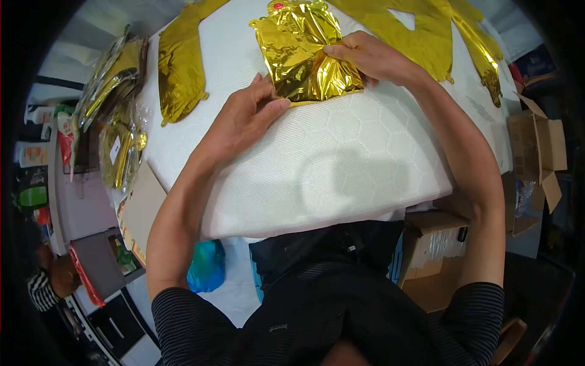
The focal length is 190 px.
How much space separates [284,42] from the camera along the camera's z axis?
0.20 metres

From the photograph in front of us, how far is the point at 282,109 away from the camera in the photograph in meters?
0.24

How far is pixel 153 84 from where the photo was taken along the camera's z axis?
0.28 m

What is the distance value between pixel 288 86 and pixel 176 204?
22.1cm

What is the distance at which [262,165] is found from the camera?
0.914 ft

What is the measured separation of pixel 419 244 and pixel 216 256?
1049 mm

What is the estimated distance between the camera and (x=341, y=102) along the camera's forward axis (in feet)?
0.85

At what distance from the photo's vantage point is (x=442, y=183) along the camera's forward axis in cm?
25.7

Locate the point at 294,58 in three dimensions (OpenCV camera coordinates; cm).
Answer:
(-0.6, -19.5, 21.8)

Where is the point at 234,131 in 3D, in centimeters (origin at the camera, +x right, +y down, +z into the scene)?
(-7.8, -7.5, 20.7)

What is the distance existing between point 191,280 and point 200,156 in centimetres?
76.0

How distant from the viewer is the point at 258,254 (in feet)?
1.72

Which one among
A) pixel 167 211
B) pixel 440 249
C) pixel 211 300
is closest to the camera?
pixel 167 211

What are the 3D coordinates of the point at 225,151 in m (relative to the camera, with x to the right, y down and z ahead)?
(-0.090, -0.053, 0.215)

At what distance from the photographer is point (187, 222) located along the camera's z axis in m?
0.23

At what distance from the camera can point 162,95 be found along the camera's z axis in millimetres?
280

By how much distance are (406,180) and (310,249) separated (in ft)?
0.93

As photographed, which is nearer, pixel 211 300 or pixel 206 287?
pixel 206 287

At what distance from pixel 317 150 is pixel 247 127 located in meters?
0.11

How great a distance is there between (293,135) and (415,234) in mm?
571

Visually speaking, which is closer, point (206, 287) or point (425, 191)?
point (425, 191)

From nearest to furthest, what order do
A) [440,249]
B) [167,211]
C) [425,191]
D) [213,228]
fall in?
1. [167,211]
2. [425,191]
3. [213,228]
4. [440,249]
